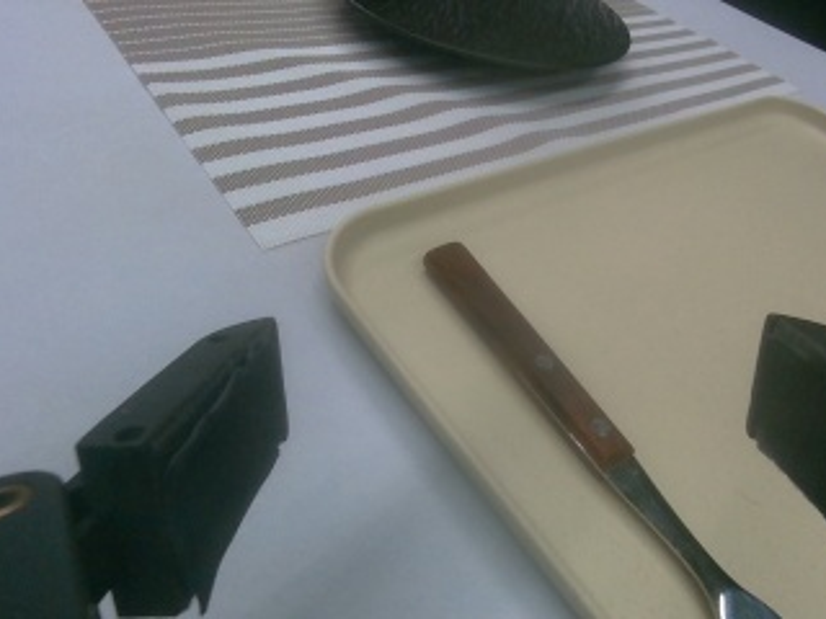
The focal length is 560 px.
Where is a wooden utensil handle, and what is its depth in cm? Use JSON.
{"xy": [453, 264], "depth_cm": 20.6}
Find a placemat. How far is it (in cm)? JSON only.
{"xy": [331, 119], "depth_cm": 27.8}
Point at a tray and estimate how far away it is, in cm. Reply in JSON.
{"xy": [744, 212], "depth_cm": 29.1}
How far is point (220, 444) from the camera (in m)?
0.073
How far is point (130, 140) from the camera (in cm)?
23.5
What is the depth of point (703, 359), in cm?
21.1
